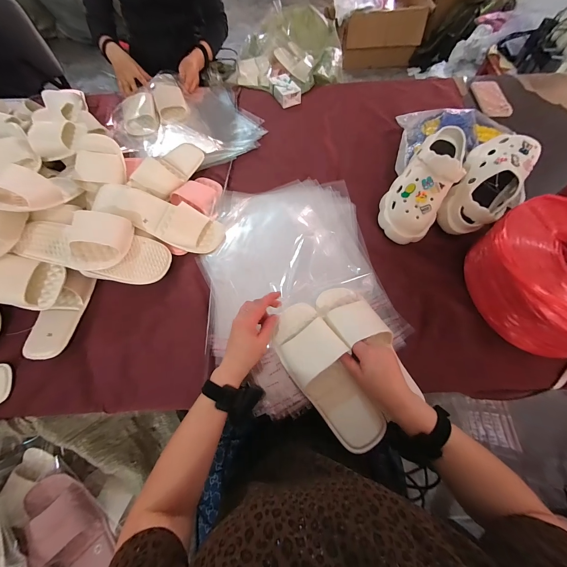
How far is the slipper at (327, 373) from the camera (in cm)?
46.8
